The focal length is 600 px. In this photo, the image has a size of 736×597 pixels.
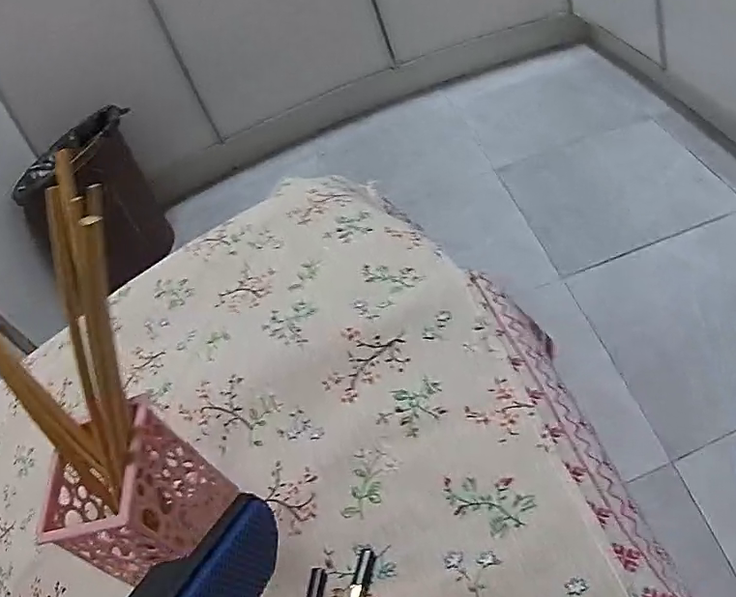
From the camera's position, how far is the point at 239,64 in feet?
3.762

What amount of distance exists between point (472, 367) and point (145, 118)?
3.548 feet

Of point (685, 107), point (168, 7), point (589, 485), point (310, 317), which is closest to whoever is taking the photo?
point (589, 485)

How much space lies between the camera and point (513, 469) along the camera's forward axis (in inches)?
11.49

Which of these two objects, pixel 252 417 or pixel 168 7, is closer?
pixel 252 417

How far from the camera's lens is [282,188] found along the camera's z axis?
0.576 m

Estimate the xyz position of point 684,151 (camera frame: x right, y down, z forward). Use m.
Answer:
(0.488, -0.244, 0.829)

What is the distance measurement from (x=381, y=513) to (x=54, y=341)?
43.6 cm

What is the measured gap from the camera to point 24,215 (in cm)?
107.3

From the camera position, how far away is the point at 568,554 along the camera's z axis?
0.811 ft

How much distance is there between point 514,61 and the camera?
48.15 inches

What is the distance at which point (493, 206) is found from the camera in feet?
2.947

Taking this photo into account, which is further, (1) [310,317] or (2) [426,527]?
(1) [310,317]

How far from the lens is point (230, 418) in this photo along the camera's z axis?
404 millimetres

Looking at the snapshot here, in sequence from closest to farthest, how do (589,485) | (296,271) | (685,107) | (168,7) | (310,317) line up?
(589,485) → (310,317) → (296,271) → (685,107) → (168,7)

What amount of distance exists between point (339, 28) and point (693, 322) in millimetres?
894

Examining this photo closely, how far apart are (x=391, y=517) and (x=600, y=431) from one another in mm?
349

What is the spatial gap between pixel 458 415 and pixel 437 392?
24mm

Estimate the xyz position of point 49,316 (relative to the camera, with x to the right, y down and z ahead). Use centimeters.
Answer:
(-64.3, 2.5, 106.8)

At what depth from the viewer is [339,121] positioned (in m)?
1.273

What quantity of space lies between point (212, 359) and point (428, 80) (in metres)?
0.973

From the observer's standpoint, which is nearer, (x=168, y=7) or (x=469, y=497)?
(x=469, y=497)

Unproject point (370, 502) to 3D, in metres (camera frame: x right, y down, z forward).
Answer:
(-0.002, 0.114, 0.322)
